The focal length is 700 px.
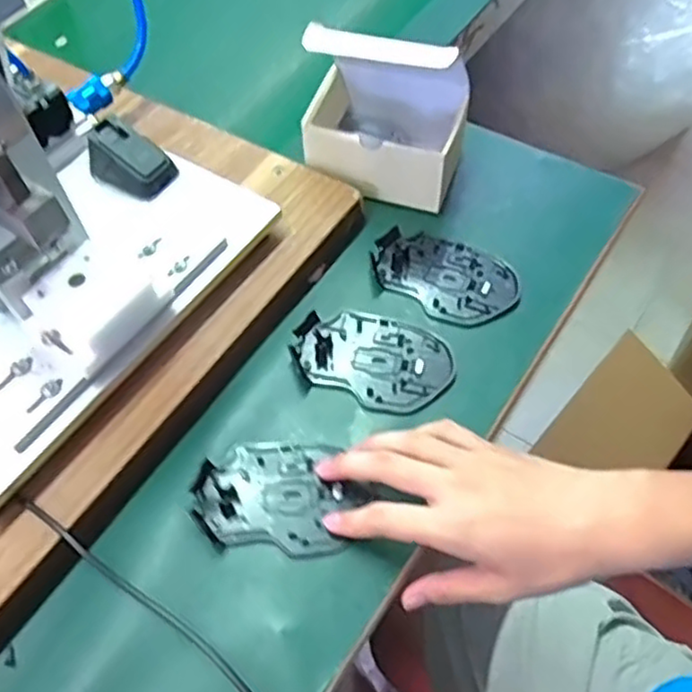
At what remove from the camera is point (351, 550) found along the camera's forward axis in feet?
1.465

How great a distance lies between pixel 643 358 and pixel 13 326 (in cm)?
86.7

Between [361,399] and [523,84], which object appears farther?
[523,84]

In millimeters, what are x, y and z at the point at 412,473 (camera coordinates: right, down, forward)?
(40, 77, 419)

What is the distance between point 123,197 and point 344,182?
7.10 inches

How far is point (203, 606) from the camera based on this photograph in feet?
1.396

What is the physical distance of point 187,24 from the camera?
1.152 m

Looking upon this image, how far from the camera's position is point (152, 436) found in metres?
0.467

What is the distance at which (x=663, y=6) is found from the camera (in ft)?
3.684

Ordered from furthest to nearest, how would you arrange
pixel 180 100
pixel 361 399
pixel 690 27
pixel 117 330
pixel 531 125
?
pixel 531 125
pixel 180 100
pixel 690 27
pixel 361 399
pixel 117 330

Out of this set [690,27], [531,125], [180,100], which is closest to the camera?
[690,27]

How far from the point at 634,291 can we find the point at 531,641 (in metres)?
1.063

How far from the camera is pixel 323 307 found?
0.537 meters

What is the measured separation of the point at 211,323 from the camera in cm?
51.0

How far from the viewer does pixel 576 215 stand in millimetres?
619

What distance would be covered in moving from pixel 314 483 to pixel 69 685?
188mm

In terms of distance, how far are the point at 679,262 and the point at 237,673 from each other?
140.8 cm

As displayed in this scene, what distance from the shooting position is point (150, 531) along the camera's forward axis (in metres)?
0.446

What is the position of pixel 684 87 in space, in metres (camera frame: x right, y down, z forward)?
(0.555, -0.424, 1.146)

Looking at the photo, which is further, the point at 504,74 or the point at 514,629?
the point at 504,74

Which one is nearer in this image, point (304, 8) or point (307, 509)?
point (307, 509)

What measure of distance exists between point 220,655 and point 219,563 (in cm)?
5.6

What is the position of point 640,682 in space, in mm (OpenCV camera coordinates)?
(223, 255, 531)
